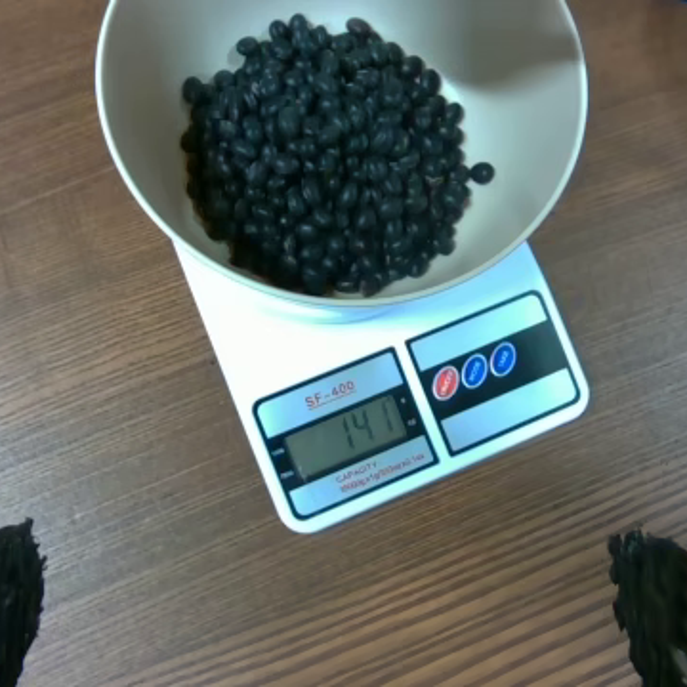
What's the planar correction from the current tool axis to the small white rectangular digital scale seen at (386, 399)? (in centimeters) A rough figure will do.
Right 2 cm, then down 7 cm.
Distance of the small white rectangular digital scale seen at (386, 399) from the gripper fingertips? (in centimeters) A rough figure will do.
18 cm.
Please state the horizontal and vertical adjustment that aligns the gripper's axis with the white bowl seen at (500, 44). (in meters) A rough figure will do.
Right 0.06 m, then up 0.07 m.
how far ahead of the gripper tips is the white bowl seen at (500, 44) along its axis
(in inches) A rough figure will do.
8 in.
